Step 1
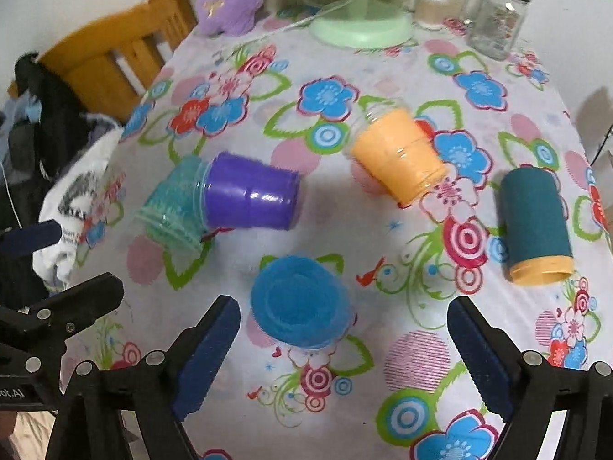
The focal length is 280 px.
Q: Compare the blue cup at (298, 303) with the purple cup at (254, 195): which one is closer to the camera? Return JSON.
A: {"result": "blue cup"}
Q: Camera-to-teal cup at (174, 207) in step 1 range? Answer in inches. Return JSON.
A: {"result_in": 8.0}
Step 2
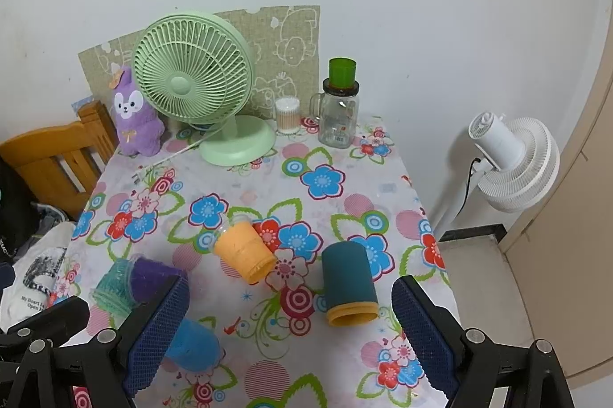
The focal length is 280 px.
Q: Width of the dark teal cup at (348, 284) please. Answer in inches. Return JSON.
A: {"result_in": 2.5}
